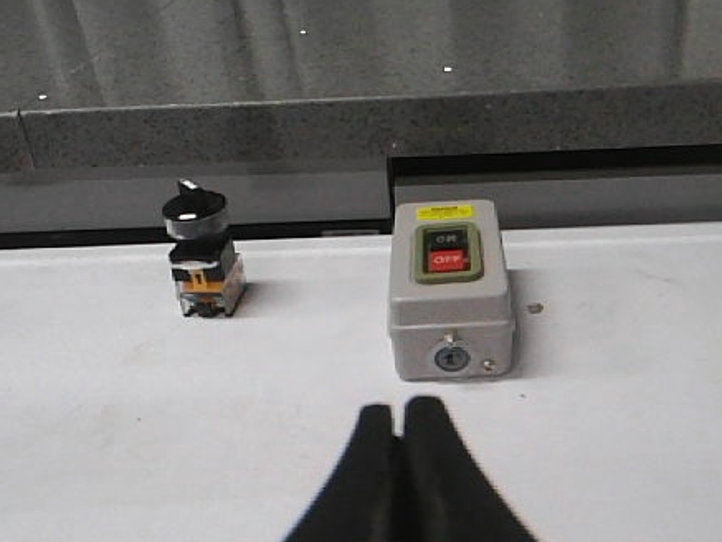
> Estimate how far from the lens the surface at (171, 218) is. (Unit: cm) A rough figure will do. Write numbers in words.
forty-four centimetres
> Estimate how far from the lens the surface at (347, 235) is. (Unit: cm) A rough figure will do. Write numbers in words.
fifty-four centimetres
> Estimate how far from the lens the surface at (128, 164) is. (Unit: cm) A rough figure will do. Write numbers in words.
fifty-one centimetres
